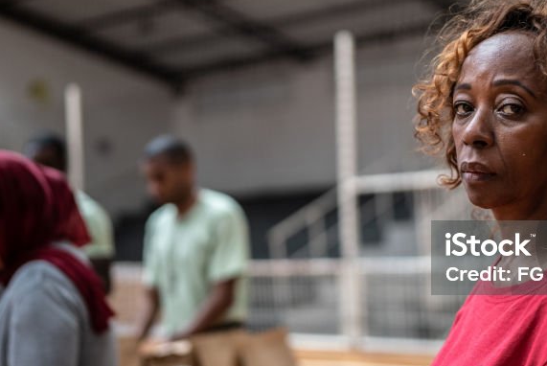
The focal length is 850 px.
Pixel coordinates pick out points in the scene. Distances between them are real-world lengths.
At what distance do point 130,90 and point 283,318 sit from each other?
837 centimetres

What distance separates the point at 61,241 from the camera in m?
1.68

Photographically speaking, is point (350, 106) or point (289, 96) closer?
point (350, 106)

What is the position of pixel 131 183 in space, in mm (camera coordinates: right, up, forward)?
(-2549, -3, 15607)

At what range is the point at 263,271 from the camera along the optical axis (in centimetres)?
866

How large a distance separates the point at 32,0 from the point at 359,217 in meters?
6.09

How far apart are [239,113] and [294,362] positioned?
1313 centimetres

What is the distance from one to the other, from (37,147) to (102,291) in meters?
2.29

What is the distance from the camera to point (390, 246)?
11.3 meters

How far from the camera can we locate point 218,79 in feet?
52.0

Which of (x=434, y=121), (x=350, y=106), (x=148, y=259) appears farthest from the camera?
(x=350, y=106)

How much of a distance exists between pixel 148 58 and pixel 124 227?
3.11m

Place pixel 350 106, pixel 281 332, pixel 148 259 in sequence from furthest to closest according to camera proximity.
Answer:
pixel 350 106
pixel 148 259
pixel 281 332

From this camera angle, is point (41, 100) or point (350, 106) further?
point (41, 100)

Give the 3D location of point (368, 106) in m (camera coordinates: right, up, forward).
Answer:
(1.56, 1.25, 13.87)

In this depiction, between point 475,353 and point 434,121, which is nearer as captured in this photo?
point 475,353

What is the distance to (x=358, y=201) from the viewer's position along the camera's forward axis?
1373cm

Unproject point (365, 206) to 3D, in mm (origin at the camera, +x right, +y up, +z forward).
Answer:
(1447, -369, 13331)

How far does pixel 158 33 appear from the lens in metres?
14.4

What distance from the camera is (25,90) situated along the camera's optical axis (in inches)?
554

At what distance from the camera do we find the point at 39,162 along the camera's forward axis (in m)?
3.77

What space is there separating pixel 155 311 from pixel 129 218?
37.7ft

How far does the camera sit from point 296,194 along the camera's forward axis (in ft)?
49.2
